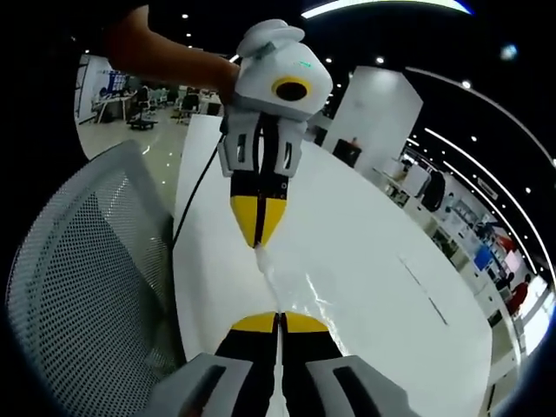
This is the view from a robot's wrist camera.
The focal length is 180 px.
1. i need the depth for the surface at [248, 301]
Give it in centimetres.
23.3 centimetres.
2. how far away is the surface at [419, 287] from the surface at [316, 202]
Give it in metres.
0.419 metres.
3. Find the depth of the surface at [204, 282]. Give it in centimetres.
23.0 centimetres.
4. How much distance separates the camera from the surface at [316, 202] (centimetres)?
55.8 centimetres.
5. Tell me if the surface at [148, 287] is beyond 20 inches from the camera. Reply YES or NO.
NO.
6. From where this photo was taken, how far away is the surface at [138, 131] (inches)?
108.9 inches.
